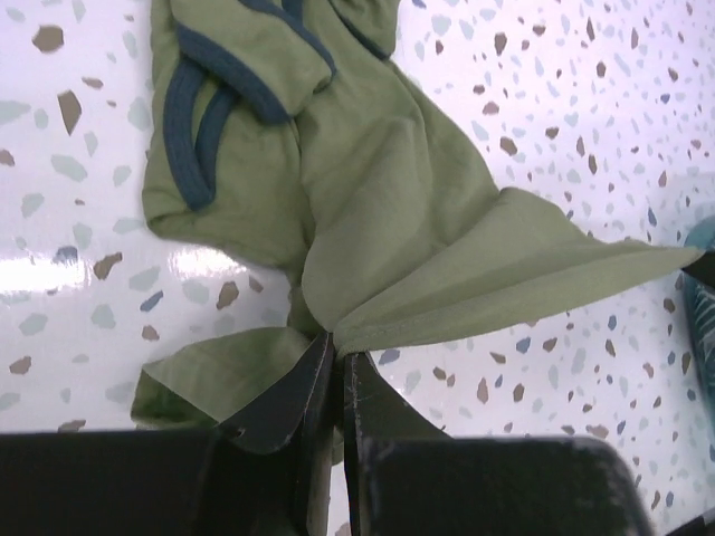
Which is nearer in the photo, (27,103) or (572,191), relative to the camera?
(27,103)

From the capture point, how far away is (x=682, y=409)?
1.542ft

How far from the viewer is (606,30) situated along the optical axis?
0.48 m

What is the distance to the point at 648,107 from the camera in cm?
49.9

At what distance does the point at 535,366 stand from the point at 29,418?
374 millimetres

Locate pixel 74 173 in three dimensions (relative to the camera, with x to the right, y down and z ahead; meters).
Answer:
(-0.176, -0.059, 0.260)

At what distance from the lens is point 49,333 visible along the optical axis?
9.75 inches

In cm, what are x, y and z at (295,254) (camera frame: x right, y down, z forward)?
(-4.8, -1.2, 30.0)

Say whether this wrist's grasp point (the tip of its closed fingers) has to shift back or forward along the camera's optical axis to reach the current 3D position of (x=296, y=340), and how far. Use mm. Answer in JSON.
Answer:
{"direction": "forward", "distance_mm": 134}

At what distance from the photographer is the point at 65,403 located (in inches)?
9.74

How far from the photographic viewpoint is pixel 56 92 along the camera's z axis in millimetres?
261

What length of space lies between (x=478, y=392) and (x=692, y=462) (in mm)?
300

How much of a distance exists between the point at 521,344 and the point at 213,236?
274 mm

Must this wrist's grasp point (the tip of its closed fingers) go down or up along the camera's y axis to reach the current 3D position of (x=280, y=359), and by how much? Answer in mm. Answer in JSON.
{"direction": "down", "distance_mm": 28}

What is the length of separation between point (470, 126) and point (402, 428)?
0.36 m

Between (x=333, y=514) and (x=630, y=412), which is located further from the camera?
(x=630, y=412)

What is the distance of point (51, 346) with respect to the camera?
0.25m

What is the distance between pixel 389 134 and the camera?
1.014 ft

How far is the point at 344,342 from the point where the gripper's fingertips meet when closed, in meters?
0.01

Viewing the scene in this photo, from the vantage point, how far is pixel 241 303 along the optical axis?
29.3cm

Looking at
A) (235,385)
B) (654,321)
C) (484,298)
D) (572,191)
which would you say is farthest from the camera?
(654,321)

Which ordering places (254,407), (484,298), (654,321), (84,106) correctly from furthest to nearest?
(654,321) > (84,106) > (484,298) > (254,407)

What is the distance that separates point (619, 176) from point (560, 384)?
0.775 feet

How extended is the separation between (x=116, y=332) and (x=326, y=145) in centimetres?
18.1

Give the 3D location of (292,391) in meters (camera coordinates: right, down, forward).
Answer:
(-0.016, 0.026, 0.093)

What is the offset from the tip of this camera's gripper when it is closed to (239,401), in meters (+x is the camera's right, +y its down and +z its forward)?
(-0.059, 0.045, 0.085)

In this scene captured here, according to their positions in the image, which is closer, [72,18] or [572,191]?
[72,18]
